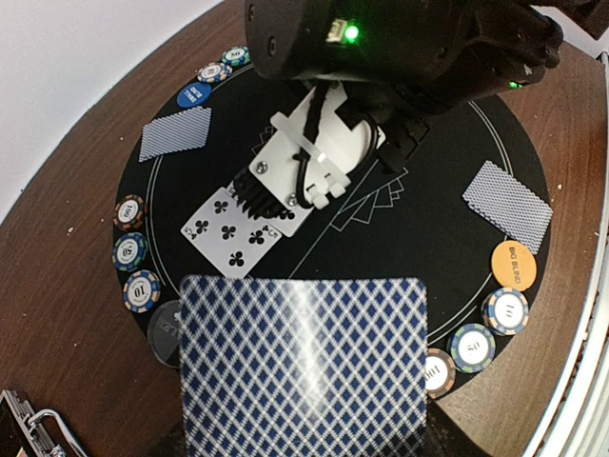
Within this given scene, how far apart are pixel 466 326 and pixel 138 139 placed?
0.42 meters

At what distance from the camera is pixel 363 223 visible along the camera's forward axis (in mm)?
282

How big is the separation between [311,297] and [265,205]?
0.402ft

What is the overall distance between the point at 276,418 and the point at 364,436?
0.02 meters

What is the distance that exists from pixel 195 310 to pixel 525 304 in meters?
0.26

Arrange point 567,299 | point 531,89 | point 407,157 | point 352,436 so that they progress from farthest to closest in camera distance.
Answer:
1. point 531,89
2. point 567,299
3. point 407,157
4. point 352,436

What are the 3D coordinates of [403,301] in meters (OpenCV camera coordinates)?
(0.021, 0.015, 0.072)

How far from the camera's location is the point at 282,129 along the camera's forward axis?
16.0 centimetres

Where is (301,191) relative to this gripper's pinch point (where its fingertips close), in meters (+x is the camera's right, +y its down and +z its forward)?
(-0.007, -0.077, 0.076)

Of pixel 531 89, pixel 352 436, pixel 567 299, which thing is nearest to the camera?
pixel 352 436

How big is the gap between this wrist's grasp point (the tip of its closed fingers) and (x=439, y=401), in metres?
0.18

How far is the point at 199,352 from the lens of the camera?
2.44 inches

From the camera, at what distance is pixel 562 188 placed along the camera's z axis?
27.9 cm

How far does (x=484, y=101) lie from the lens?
33.1 centimetres

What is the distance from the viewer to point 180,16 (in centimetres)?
46.3

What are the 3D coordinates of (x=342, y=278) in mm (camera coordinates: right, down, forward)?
(25, 34, 265)

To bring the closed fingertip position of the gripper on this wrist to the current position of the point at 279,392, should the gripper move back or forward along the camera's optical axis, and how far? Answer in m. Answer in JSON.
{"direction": "back", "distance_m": 0.031}

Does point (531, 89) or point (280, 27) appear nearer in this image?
point (280, 27)

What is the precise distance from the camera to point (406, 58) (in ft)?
0.28

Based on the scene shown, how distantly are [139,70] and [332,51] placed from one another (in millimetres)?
505

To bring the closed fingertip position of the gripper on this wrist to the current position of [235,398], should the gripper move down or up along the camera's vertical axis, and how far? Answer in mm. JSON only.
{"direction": "up", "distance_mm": 19}

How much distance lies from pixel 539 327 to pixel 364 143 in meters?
0.23

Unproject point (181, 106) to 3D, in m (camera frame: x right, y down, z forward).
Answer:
(-0.168, -0.168, 0.363)

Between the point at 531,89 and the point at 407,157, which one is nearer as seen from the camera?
the point at 407,157

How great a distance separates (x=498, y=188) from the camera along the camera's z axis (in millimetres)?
283

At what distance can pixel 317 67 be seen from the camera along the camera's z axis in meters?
0.08
